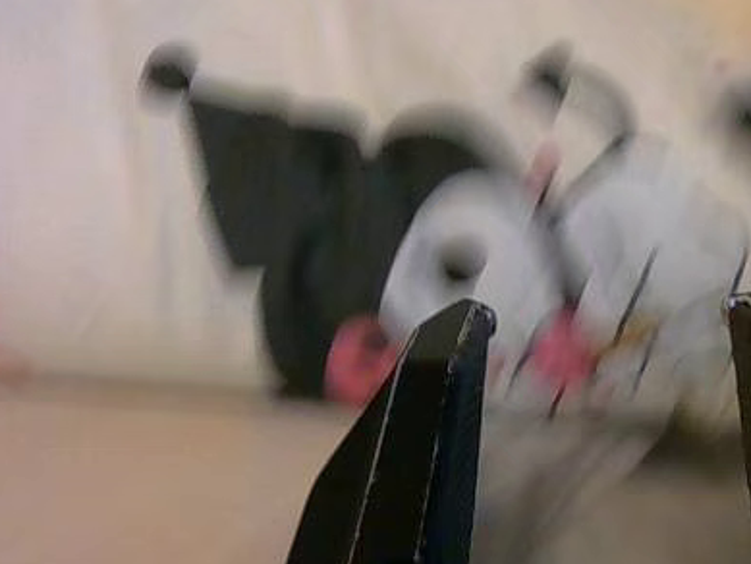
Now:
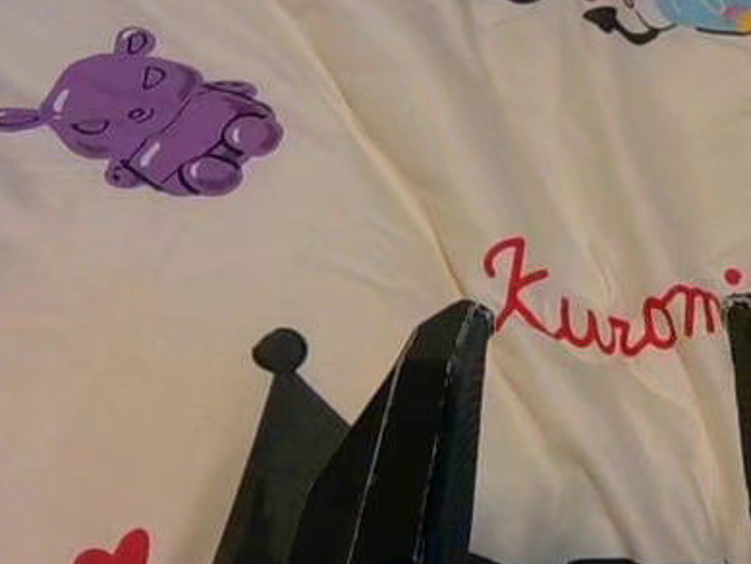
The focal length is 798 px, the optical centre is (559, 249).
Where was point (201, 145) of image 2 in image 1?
hidden
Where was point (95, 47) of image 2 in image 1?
out of view
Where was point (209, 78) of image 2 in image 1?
out of view
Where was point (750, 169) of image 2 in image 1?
out of view
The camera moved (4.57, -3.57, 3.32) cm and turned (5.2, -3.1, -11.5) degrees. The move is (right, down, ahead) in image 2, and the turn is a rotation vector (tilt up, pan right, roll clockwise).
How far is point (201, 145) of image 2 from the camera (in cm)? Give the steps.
In image 1: hidden, so can't triangulate
Depth ~ 35.2 cm
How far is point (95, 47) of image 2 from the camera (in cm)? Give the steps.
In image 1: out of view, so can't triangulate
Depth ~ 38.4 cm
